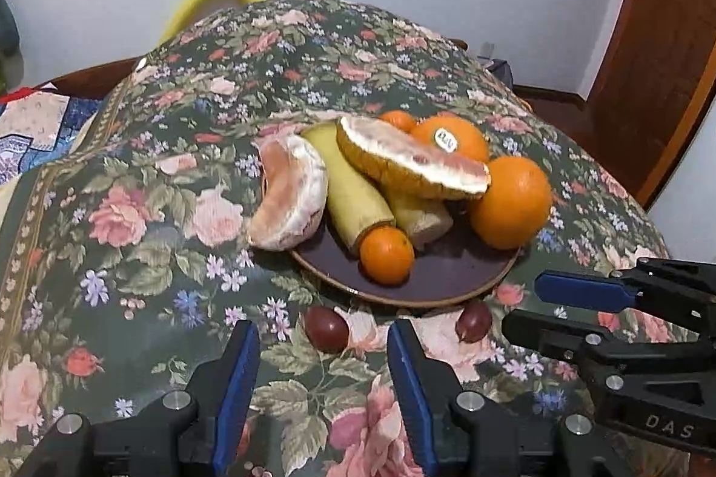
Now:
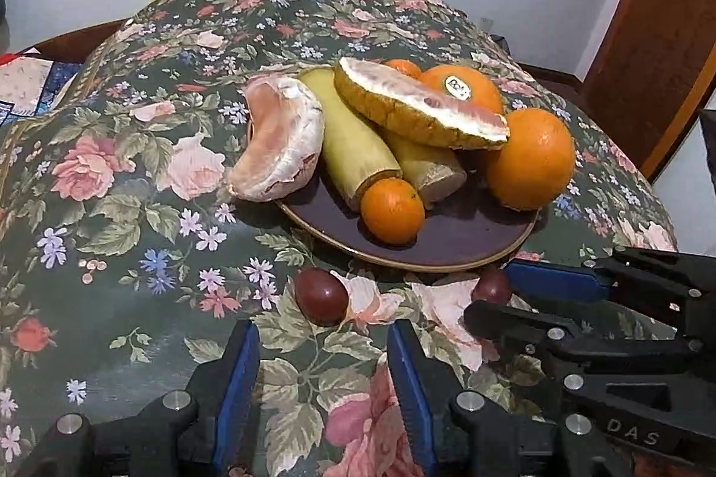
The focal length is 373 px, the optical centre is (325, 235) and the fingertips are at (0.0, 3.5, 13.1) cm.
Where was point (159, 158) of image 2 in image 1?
[185, 209]
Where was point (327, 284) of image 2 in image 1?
[331, 319]
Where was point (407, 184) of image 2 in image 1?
[399, 232]
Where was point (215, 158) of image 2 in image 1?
[234, 209]
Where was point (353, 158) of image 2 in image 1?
[353, 213]
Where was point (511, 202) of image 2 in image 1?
[493, 242]
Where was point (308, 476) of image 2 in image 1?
[315, 473]
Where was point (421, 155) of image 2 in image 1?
[412, 205]
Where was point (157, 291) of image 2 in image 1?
[189, 326]
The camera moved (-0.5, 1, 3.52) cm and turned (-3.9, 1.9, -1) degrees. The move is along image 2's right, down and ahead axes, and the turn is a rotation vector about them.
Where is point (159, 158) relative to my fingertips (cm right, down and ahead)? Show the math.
Same point in image 1: (185, 209)
Lens distortion: too large to triangulate
Depth by eye ≈ 20.5 cm
Right of the camera ≈ -10.0 cm
Down from the camera ≈ -4.6 cm
From the fingertips = (right, down, depth) - fingertips = (-10.0, -4.6, 20.5) - (0.0, 3.5, 13.1) = (-10.0, -8.1, 7.4) cm
Between the fingers? no
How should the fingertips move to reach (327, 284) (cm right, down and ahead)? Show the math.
Same point in image 1: (331, 319)
Lens distortion: small
Without the rotation = (331, 319) rotated by (3.9, -1.9, 1) degrees = (317, 293)
Disparity in x = 317 - 327 = -10 px
Pixels from centre = 317 - 325 = -8 px
Depth = (focal length · move right - pixels from centre · move ahead) / disparity = (373 · (-0.5) - (-8) · 3.52) / (-10) = (-186.5 - (-28.16)) / (-10) = -158.34 / (-10) = 15.8 cm
Right of the camera = (x - centre x) · depth / focal length = (327 - 325) · 15.8 / 373 = 0.1 cm
Down from the camera = (y - centre y) · depth / focal length = (284 - 235) · 15.8 / 373 = 2.1 cm
From the fingertips = (right, down, depth) - fingertips = (0.1, 2.1, 15.8) - (0.0, 3.5, 13.1) = (0.1, -1.4, 2.7) cm
Between the fingers? no
